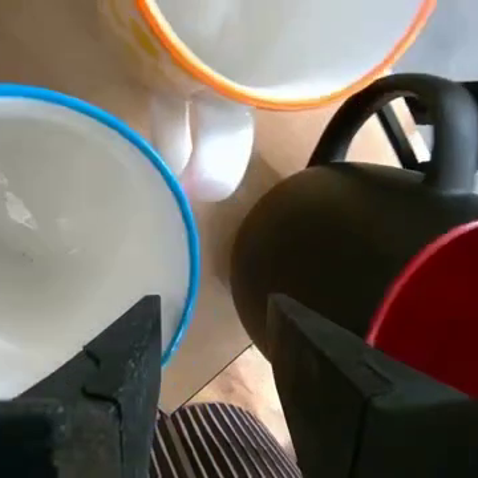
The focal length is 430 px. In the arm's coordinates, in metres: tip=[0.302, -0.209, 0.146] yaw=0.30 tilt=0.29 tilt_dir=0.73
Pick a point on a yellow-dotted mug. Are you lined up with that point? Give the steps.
Yellow-dotted mug: at (229, 57)
Where the gripper would land: (142, 227)
Gap right in the picture: about 0.040 m
Gap up in the picture: about 0.079 m
Picture right, in the arm's axes = (cos(yaw), sin(yaw)) = (cos(0.30), sin(0.30)) = (0.955, 0.296)
Picture up, in the arm's axes = (-sin(yaw), cos(yaw)) = (-0.296, 0.955)
Move = gap right * picture right + gap up * picture up = 0.040 * (0.955, 0.296) + 0.079 * (-0.296, 0.955) = (0.015, 0.087) m
Target = tip + move = (0.302, -0.209) + (0.015, 0.087) = (0.317, -0.122) m
Distance to move = sqrt(0.015^2 + 0.087^2) = 0.088 m
Lined up (within 0.02 m)? 0.088 >= 0.02, so no
